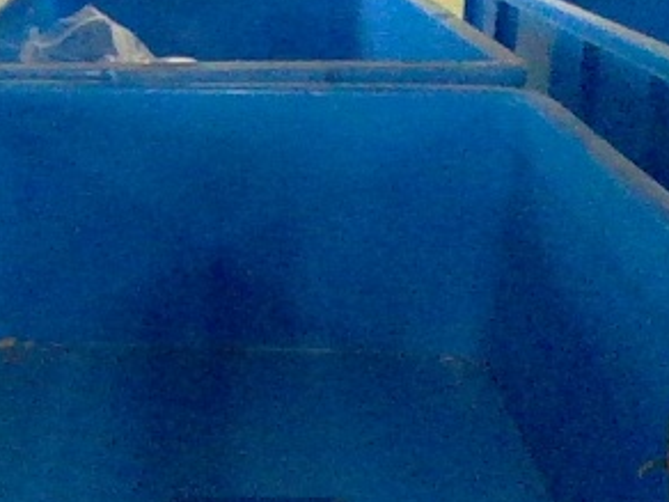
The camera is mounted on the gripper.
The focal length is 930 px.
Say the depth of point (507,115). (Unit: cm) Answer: 48.0 cm.
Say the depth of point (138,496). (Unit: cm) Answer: 41.8 cm.
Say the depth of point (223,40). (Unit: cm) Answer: 92.9 cm.
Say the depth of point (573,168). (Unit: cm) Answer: 41.0 cm.
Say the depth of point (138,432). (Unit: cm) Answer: 45.8 cm.
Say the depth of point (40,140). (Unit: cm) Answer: 47.6 cm.
